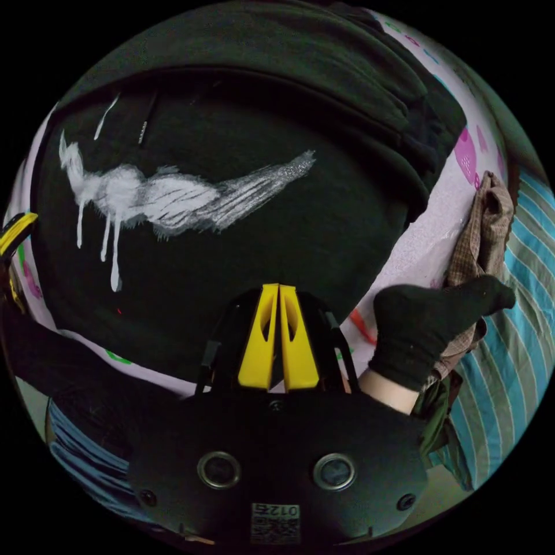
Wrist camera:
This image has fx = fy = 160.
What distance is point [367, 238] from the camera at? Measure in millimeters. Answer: ~148 mm.
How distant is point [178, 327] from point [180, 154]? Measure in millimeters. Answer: ~181 mm.
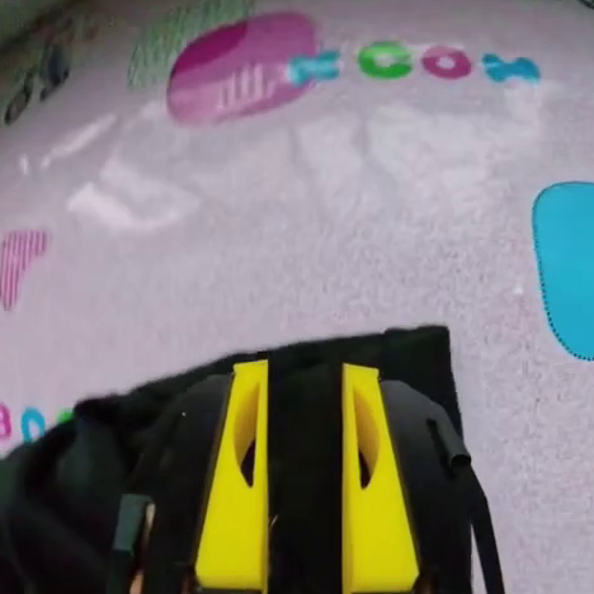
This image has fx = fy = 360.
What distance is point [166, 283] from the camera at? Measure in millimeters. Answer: ~232 mm.
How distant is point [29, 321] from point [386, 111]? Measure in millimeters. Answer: ~325 mm.
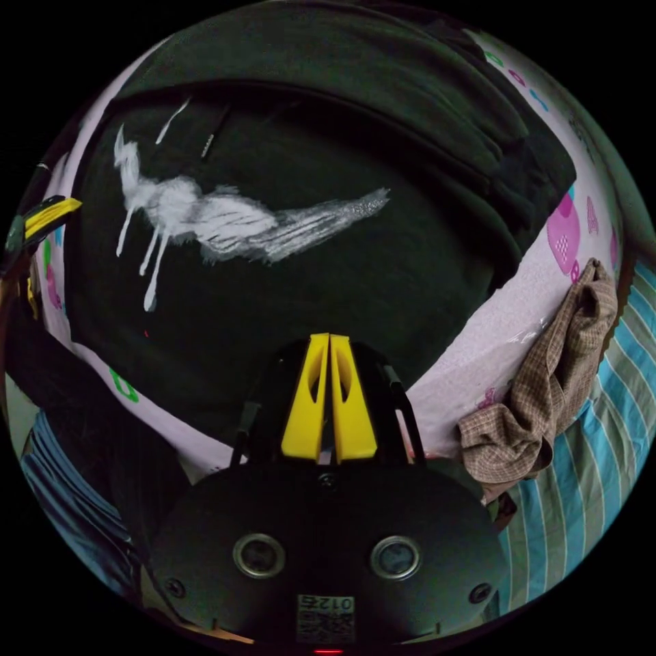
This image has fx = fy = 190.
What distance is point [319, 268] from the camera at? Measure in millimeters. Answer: ~137 mm.
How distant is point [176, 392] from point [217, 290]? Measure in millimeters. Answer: ~173 mm.
